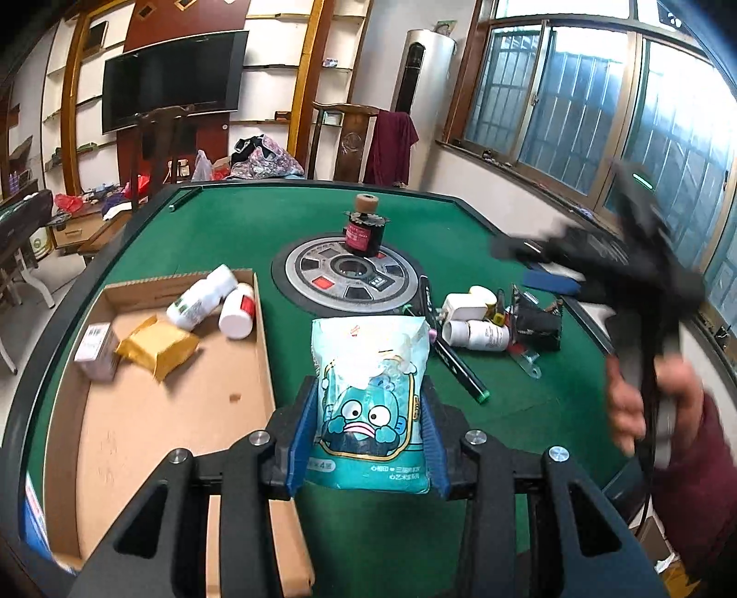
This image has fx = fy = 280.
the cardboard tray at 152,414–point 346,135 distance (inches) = 53.2
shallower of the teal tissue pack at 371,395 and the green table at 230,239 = teal tissue pack
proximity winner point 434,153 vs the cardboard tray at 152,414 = cardboard tray at 152,414
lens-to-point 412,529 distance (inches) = 6.1
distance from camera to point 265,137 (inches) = 58.4
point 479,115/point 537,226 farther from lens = point 479,115
